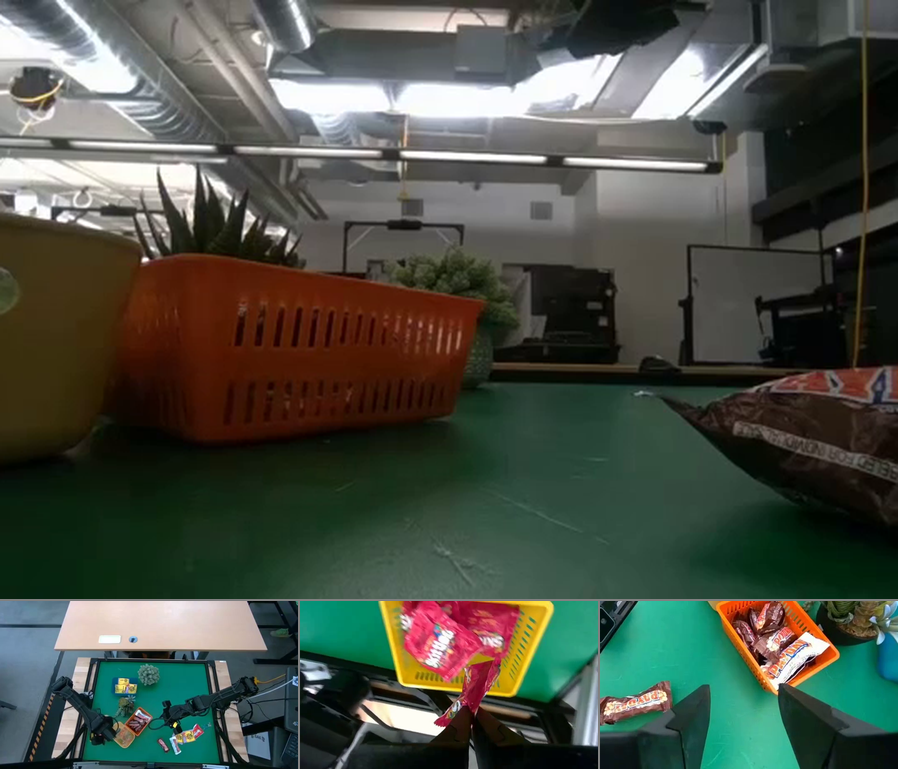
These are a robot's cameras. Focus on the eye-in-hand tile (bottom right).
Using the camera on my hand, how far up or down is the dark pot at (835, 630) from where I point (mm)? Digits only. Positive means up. 2
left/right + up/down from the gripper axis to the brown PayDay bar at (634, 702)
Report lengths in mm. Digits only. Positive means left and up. (127, -75)
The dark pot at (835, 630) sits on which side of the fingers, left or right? right
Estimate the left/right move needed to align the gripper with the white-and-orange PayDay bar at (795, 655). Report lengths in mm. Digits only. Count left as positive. -84
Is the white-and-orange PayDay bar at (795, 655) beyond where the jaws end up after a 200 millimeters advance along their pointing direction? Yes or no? No
